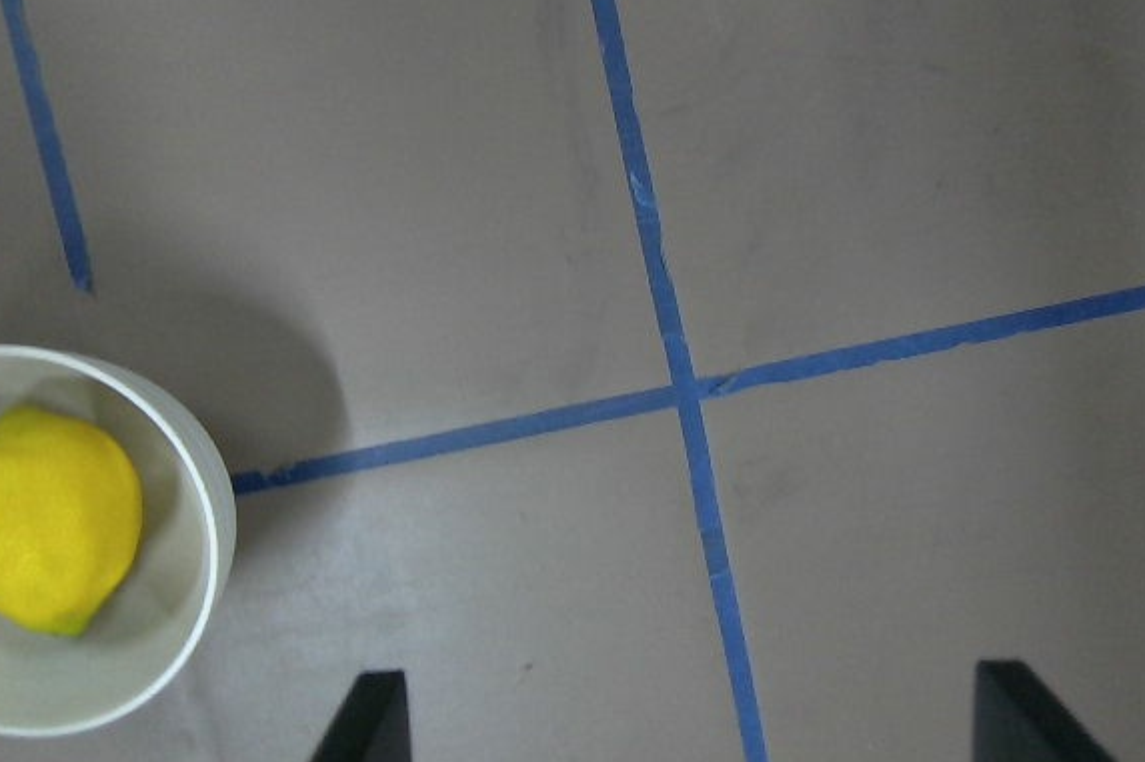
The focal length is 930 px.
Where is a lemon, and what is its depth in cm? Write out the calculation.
Pixel: (55, 483)
Opposite edges: (57, 415), (57, 635)
Size in pixels = 635 - 415 = 220 px
Actual size ≈ 8.9 cm
Distance from the camera = focal length * actual size / size in pixels = 930 * 8.9 / 220 = 37.6 cm
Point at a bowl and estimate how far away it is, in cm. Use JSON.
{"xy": [37, 683], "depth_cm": 37.1}
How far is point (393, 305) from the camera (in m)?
0.403
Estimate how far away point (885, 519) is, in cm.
41.3
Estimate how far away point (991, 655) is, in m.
0.421
